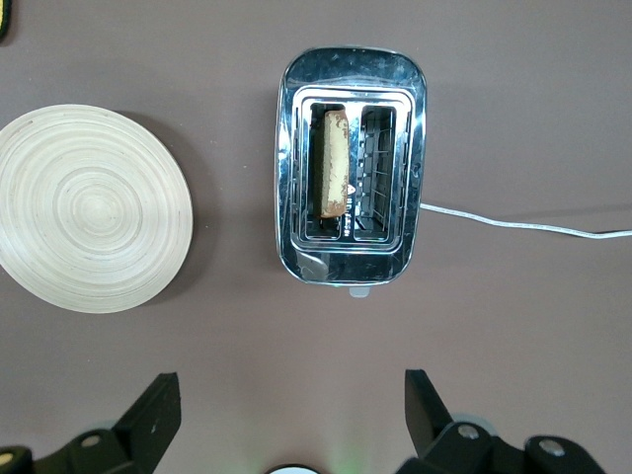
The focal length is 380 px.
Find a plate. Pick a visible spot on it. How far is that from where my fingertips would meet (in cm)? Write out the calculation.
Where the fingertips would meet: at (293, 377), depth ≈ 16.4 cm
Plate: at (97, 211), depth ≈ 56.6 cm
Ahead = object depth - fingertip depth = 56.6 - 16.4 = 40.2 cm
Right of the fingertips ≈ -31.9 cm
Down from the fingertips ≈ -10.0 cm
Straight-line distance = √(ahead² + right² + down²) = √(40.2² + (-31.9)² + (-10.0)²) = 52.3 cm
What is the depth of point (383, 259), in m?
0.41
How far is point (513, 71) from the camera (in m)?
0.54
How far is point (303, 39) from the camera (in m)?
0.53
